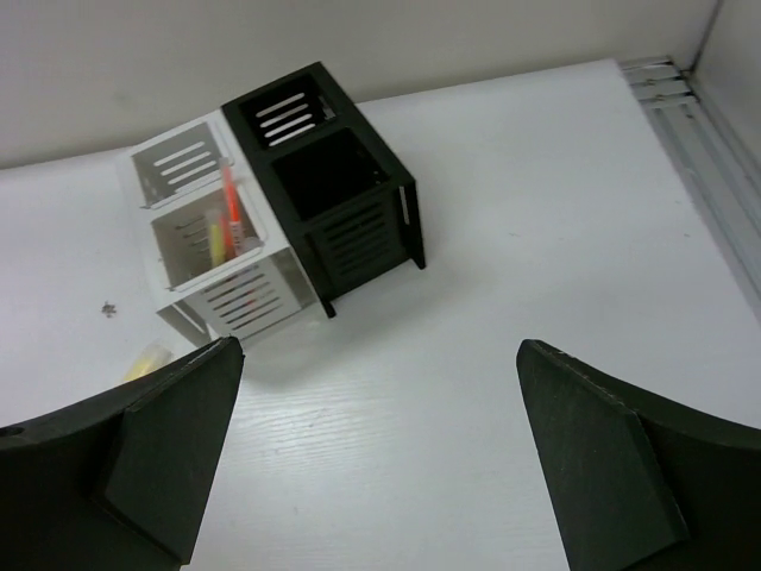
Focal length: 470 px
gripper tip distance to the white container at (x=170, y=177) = 39.0 centimetres
